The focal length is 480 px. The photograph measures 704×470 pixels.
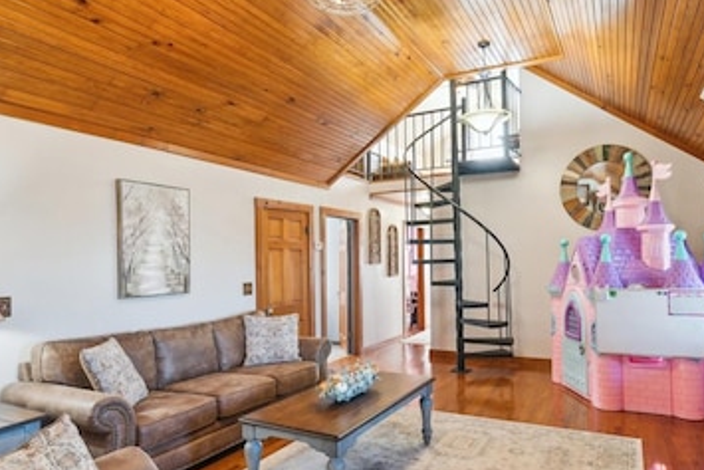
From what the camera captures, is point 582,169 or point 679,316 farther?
point 582,169

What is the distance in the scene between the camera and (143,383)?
3.42 meters

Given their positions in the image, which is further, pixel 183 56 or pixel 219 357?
pixel 219 357

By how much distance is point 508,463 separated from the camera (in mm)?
2905

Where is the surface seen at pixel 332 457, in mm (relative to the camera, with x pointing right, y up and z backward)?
(-81, -1115, -2361)

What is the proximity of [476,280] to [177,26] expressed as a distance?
14.7ft

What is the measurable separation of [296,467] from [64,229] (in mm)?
2259

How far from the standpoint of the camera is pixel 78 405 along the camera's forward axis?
8.97ft

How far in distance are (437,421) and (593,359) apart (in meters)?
1.55

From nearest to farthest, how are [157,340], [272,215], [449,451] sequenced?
[449,451]
[157,340]
[272,215]

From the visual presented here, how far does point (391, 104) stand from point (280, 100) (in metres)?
1.23

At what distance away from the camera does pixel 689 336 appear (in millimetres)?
3574

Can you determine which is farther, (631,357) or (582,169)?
(582,169)

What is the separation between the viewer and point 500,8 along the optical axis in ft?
11.6

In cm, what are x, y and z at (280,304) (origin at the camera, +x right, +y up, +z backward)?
(-74, -79, -540)

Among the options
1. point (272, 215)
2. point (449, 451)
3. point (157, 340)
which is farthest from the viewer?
point (272, 215)

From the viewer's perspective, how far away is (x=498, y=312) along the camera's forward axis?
5.95 m

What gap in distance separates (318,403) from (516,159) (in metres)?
4.25

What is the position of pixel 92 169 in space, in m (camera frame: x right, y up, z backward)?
(-1.82, 0.45, -3.74)

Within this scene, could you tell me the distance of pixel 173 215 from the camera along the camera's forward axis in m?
4.26

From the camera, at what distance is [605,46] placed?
11.7ft

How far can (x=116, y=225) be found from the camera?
388 cm

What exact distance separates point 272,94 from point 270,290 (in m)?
2.08
